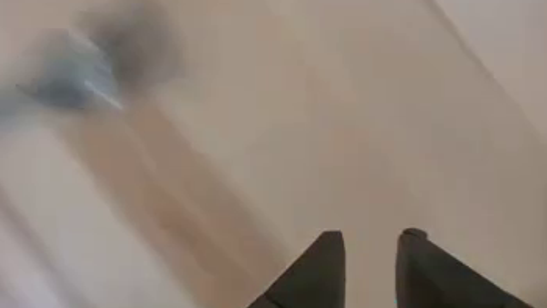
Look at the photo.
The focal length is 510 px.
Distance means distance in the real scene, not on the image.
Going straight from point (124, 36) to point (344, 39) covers 78 mm.
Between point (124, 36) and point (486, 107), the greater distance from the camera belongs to point (124, 36).
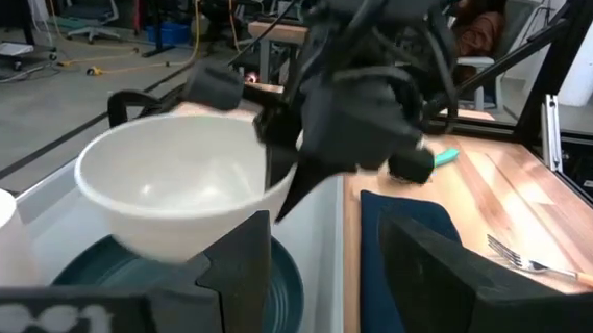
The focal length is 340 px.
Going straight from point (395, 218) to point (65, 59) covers 4536 mm.
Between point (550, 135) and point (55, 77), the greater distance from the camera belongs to point (55, 77).
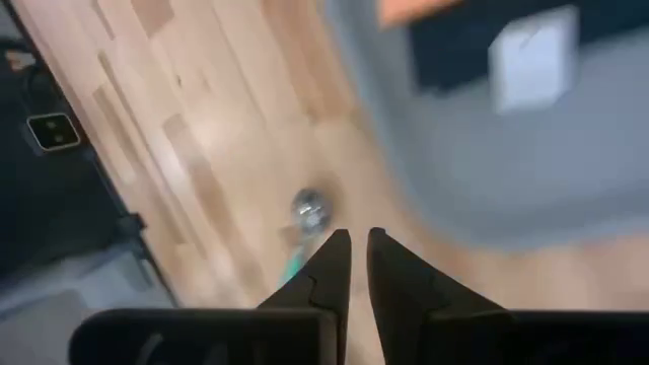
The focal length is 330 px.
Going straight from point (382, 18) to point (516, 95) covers 95 mm.
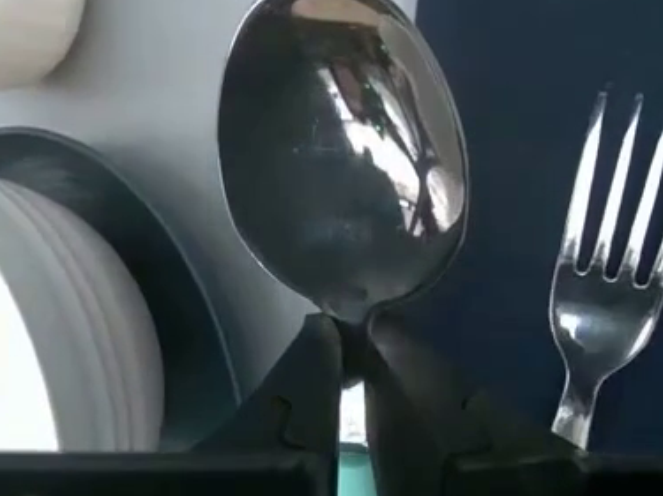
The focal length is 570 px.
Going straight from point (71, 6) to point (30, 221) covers 99 mm.
